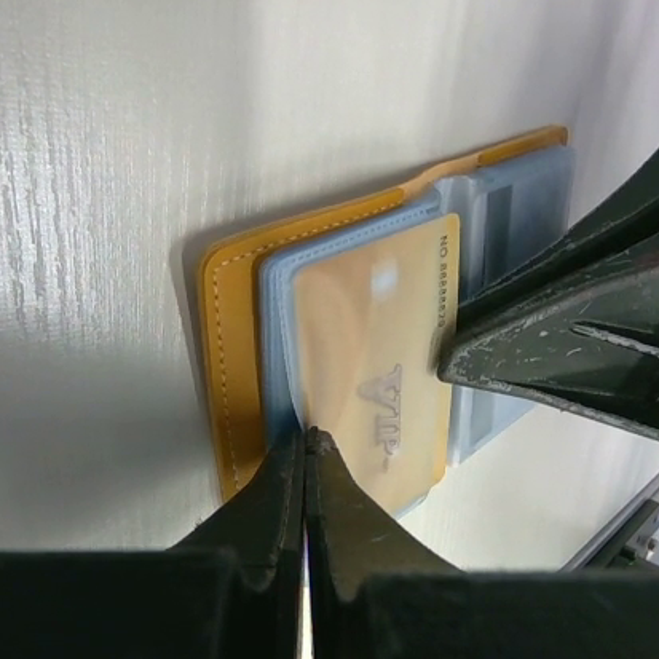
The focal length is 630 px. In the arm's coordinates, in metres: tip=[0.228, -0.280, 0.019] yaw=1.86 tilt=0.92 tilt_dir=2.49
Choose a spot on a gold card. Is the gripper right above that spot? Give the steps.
Gold card: pixel (377, 305)
Where the gripper would land: (278, 433)
Gap right in the image ~ 0.020 m
Gap up in the image ~ 0.032 m
Image right, in the arm's axes = (cos(yaw), sin(yaw)) = (cos(1.86), sin(1.86)) = (-0.285, 0.958)
Image up, in the arm's axes = (-sin(yaw), cos(yaw)) = (-0.958, -0.285)
Move = gap right * image right + gap up * image up = 0.020 * (-0.285, 0.958) + 0.032 * (-0.958, -0.285) = (-0.036, 0.010) m
New position = tip + move = (0.228, -0.280) + (-0.036, 0.010) = (0.192, -0.270) m
Distance to move = sqrt((-0.036)**2 + 0.010**2) = 0.037 m
Lined up (within 0.02 m)? 0.037 >= 0.02, so no
